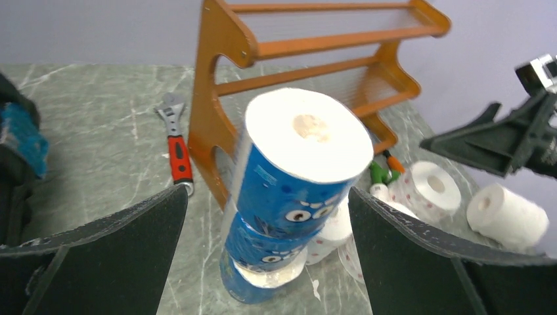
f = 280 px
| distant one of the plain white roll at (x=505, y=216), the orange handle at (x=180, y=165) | The plain white roll |
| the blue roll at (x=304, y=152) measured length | 14.3 centimeters |
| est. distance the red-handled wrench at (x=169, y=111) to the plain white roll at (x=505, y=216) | 75.0 centimeters |
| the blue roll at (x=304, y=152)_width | 10.2 centimeters |
